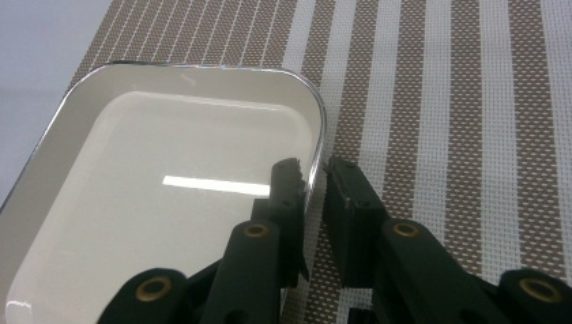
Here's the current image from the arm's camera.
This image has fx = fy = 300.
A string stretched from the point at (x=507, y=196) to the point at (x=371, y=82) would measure 7cm.
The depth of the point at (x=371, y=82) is 14cm.
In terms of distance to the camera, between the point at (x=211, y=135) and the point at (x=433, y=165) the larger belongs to the point at (x=211, y=135).
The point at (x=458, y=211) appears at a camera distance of 11cm.
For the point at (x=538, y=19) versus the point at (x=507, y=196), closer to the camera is the point at (x=507, y=196).
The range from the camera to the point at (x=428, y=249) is 6cm.
